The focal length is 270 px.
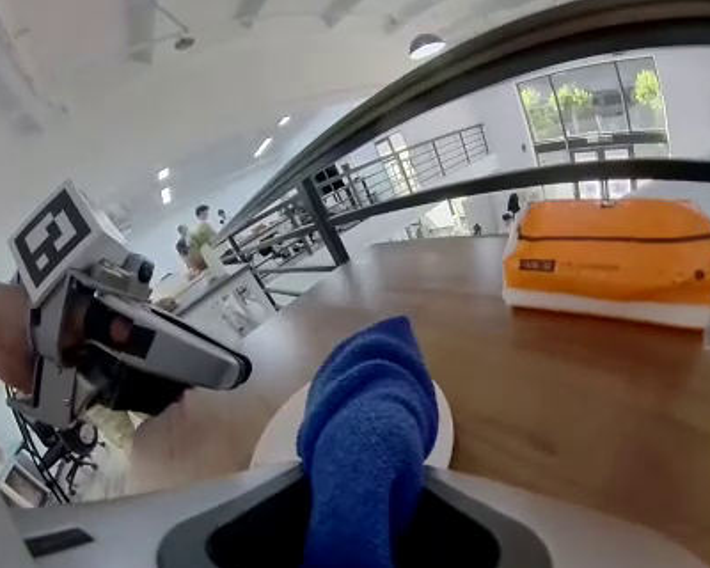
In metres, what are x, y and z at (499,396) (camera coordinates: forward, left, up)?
(0.149, -0.094, -0.070)

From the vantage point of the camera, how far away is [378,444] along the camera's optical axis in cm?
6.4

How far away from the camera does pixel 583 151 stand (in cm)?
529.7

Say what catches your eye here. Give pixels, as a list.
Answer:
- bunched blue terry cloth (364,469)

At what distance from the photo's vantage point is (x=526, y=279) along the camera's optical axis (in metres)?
0.191

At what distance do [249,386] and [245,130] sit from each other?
423.9 cm

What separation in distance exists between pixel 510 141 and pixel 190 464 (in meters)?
8.524

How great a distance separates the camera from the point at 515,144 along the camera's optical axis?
632.8cm

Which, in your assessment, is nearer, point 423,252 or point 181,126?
point 423,252

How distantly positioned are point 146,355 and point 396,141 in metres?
6.519

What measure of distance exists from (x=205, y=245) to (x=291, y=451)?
5.062 ft

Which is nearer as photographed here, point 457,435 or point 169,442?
point 457,435

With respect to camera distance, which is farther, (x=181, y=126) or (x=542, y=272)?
(x=181, y=126)

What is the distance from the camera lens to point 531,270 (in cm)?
18.5

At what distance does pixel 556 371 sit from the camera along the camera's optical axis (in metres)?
0.144

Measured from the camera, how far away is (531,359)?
163 millimetres

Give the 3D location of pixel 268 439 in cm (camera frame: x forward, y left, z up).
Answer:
(18.5, 7.0, -12.1)

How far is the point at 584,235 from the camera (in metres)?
0.161
